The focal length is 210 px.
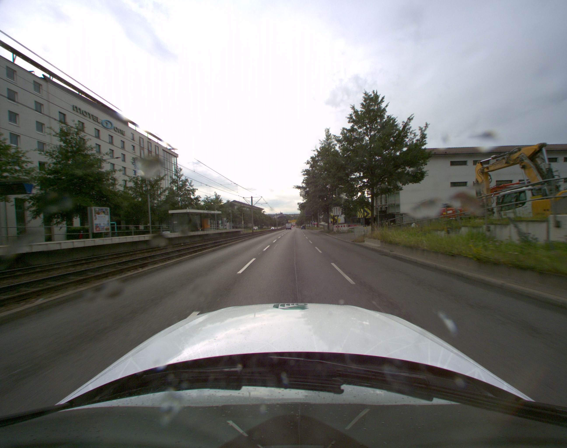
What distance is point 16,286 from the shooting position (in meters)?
6.26

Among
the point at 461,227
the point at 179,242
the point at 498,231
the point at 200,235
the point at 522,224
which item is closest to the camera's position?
the point at 522,224

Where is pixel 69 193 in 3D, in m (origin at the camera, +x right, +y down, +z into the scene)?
(-24.16, -3.22, 23.47)

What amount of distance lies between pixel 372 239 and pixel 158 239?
61.8 feet

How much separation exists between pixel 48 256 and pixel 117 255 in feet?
9.86

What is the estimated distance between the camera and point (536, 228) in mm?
6366

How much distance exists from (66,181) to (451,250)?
113 feet

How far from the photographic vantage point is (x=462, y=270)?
20.0 ft

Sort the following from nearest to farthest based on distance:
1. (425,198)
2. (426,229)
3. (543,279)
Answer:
(543,279), (426,229), (425,198)

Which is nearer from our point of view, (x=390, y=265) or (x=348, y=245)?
(x=390, y=265)

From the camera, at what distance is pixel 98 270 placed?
29.1 ft

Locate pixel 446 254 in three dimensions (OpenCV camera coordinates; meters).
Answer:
(5.50, 1.09, 7.36)

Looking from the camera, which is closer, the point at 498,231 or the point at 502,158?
the point at 498,231

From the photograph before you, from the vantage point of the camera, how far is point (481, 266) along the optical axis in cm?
597

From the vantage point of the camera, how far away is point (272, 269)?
280 inches

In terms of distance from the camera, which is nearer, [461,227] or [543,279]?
[543,279]

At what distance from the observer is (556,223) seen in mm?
5879

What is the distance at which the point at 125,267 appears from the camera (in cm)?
944

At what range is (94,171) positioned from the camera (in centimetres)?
2454

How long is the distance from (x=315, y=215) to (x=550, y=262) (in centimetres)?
6071

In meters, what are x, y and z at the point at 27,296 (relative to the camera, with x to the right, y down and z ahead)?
(-6.53, 1.83, 5.32)

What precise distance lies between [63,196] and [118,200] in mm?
4751

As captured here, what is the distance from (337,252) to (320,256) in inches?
68.2
